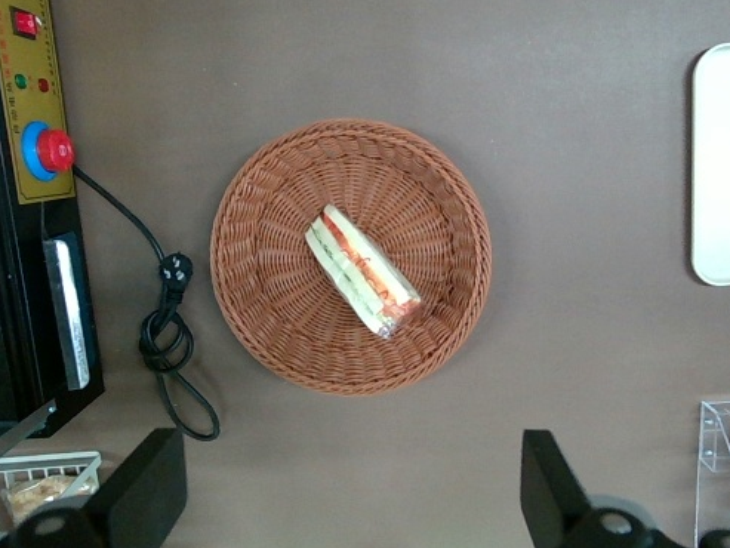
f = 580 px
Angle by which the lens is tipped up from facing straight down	13 deg
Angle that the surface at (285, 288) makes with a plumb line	89 deg
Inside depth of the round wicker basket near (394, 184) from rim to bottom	4.4 centimetres
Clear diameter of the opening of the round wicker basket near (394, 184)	27.4 centimetres
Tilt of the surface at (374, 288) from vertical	50 deg
